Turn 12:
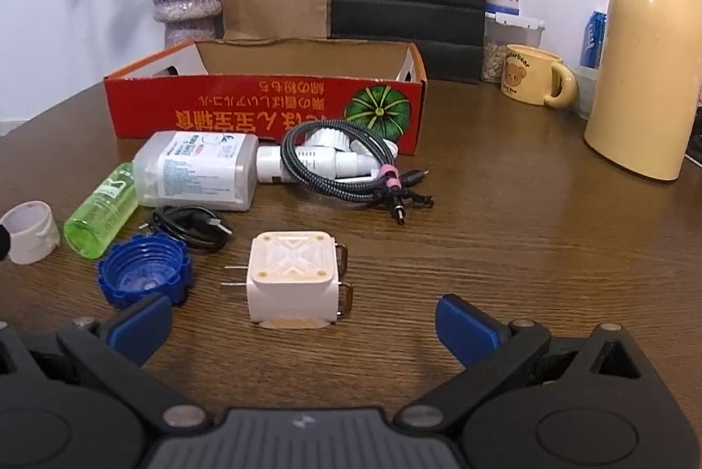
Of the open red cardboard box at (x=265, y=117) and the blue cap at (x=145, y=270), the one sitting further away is the open red cardboard box.
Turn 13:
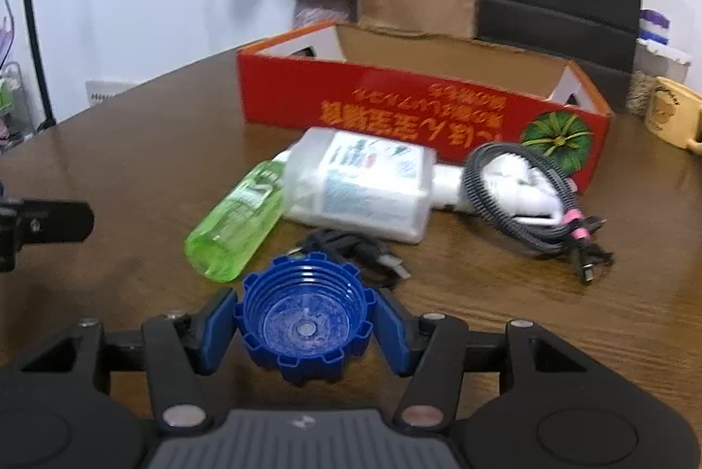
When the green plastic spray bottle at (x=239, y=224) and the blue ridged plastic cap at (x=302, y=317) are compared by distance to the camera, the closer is the blue ridged plastic cap.
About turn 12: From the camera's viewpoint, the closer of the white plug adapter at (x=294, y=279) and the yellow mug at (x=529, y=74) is the white plug adapter.
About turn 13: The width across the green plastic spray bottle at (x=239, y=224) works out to 0.032 meters.
